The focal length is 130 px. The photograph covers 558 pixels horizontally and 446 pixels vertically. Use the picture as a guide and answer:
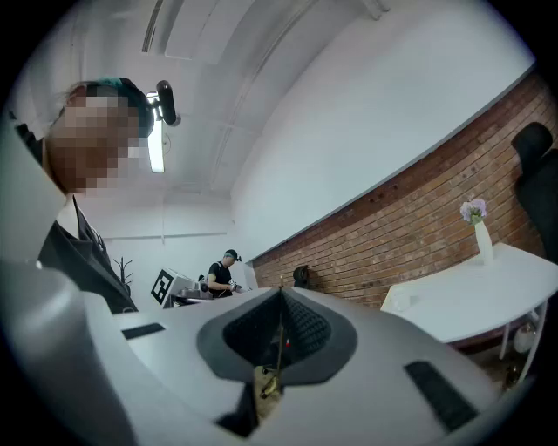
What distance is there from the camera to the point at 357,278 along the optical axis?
0.94 metres

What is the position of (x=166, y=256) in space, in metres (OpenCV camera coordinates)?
(-2.005, 0.612, 1.866)

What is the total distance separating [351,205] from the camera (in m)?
1.00

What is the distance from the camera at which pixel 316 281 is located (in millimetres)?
1296

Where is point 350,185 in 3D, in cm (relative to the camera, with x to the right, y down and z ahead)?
(50.7, -26.6, 86.3)

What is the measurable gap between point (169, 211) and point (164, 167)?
901mm

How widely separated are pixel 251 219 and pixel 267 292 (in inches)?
82.66

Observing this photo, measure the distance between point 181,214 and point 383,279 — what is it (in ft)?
10.59

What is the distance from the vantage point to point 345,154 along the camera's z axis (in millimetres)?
873

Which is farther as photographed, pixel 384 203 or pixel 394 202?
pixel 384 203

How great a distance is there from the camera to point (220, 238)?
2571 millimetres

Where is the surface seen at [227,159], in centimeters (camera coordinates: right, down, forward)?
(-97.0, -115.4, 221.4)

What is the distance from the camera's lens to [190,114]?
4.231ft

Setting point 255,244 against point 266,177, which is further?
point 255,244

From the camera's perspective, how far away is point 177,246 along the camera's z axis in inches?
80.44

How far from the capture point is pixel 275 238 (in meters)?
1.62

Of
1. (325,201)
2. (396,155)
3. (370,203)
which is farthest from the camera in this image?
(325,201)

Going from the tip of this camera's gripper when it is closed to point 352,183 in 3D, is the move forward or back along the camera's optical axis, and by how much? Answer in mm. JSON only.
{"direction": "forward", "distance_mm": 743}

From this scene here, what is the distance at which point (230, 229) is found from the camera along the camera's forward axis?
2768 millimetres

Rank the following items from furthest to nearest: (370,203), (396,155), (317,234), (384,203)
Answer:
(317,234) > (370,203) > (384,203) > (396,155)

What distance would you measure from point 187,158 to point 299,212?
216.2cm

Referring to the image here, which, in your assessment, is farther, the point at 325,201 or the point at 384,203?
the point at 325,201

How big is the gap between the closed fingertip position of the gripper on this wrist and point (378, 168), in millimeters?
956

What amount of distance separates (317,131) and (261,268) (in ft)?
6.97

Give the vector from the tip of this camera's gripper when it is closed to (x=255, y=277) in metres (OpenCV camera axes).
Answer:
(-0.486, 1.027, 2.318)

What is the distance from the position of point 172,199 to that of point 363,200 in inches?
129.36

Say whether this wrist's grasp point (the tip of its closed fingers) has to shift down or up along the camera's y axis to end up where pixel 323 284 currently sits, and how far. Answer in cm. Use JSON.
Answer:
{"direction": "down", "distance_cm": 58.0}
